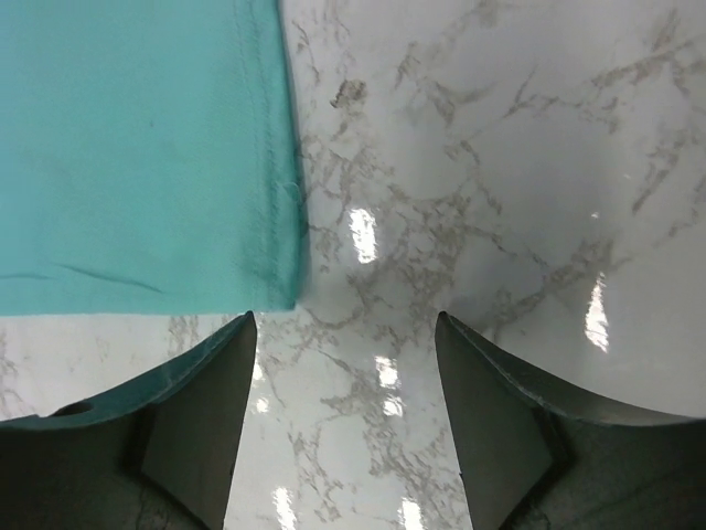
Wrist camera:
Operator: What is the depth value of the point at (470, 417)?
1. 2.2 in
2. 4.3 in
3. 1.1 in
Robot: 2
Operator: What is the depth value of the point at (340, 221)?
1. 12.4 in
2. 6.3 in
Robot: 2
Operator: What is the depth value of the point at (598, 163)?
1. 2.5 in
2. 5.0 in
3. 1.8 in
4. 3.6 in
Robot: 2
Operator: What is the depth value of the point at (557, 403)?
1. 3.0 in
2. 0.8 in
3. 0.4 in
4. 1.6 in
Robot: 1
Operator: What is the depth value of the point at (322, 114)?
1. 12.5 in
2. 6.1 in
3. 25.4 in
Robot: 2
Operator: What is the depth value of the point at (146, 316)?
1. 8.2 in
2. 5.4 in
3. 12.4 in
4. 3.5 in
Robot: 1
